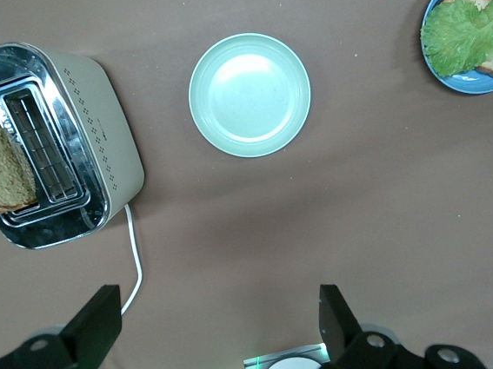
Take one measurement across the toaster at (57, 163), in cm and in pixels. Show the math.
Actual span: about 24.5 cm
Edges: (15, 43), (84, 236)
Apparent span = sqrt((84 - 15)^2 + (236 - 43)^2) = 205 px
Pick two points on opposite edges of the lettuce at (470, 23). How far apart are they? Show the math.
Actual span: about 9.8 cm
Edges: (466, 1), (479, 64)
Apparent span = sqrt((479 - 466)^2 + (64 - 1)^2) = 64 px
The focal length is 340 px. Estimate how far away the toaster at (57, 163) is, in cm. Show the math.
Depth = focal length * actual span / apparent span = 340 * 24.5 / 205 = 40.6 cm
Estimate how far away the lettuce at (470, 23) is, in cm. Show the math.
Depth = focal length * actual span / apparent span = 340 * 9.8 / 64 = 52.1 cm
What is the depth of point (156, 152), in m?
0.595
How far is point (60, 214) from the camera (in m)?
0.426
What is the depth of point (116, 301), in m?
0.146
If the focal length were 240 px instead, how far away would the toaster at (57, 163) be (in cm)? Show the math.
Depth = focal length * actual span / apparent span = 240 * 24.5 / 205 = 28.7 cm
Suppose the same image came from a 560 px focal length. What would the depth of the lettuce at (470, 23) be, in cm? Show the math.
Depth = focal length * actual span / apparent span = 560 * 9.8 / 64 = 85.8 cm
